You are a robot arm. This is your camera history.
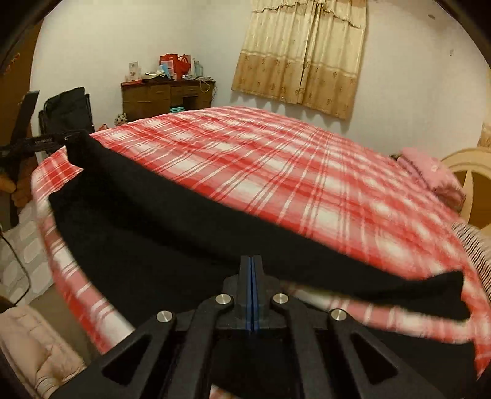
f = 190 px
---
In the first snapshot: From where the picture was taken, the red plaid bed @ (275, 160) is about 510 mm away.
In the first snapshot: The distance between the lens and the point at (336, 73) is 1481 mm.
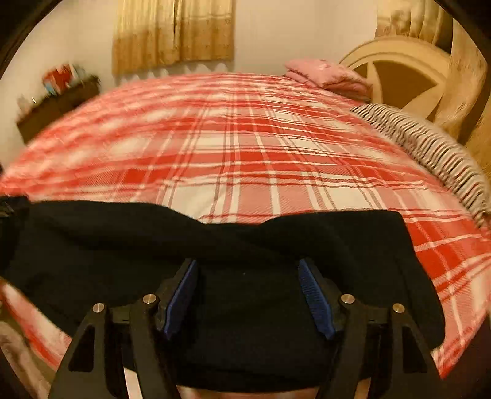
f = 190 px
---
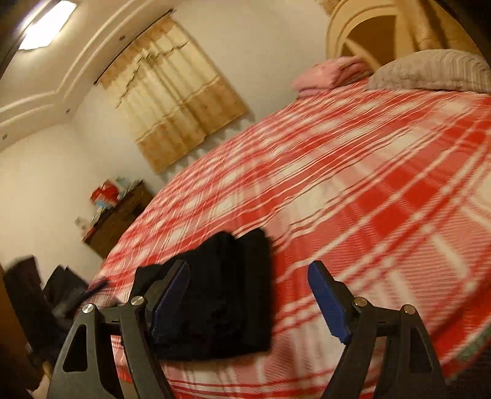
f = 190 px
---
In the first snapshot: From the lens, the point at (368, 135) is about 1690 mm away.
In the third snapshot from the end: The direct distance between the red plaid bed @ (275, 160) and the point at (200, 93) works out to 2159 mm.
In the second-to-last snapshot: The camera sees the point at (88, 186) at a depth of 200 mm.
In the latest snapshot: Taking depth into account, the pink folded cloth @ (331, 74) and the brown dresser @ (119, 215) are 2447 mm apart.
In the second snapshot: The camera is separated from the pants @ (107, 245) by 111 mm.
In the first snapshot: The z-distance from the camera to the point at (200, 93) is 2029 mm.
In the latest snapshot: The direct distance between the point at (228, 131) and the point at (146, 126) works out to 1124 mm.
